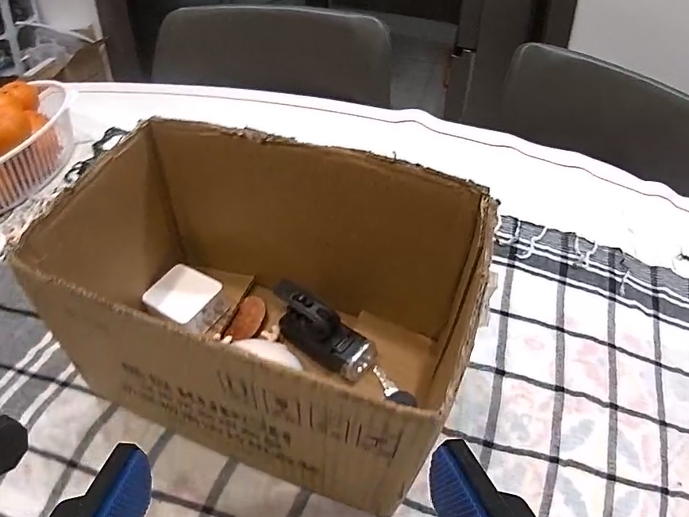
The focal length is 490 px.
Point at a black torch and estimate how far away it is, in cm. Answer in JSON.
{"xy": [327, 337], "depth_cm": 32.8}
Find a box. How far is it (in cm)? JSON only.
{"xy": [274, 323], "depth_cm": 37.0}
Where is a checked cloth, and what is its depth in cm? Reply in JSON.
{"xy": [639, 410], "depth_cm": 31.4}
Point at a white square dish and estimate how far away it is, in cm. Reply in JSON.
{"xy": [182, 293], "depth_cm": 35.9}
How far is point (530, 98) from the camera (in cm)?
56.1
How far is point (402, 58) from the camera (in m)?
2.377
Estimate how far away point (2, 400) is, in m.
0.347
